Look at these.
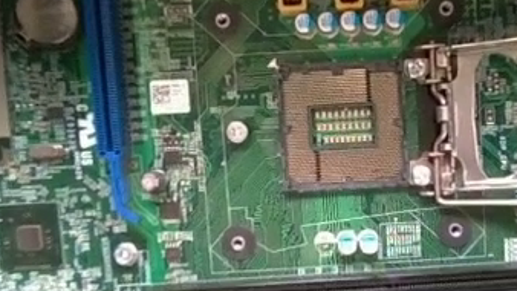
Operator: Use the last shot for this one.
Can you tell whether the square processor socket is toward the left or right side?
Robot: Right.
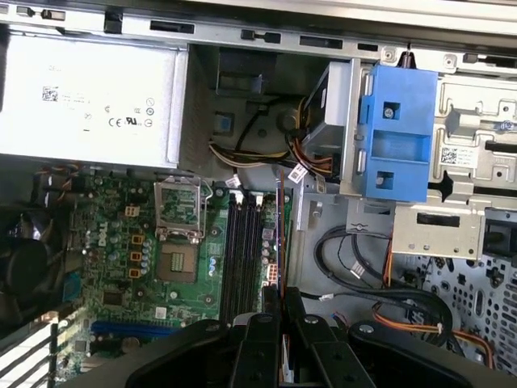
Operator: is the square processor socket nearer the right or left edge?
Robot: Left.
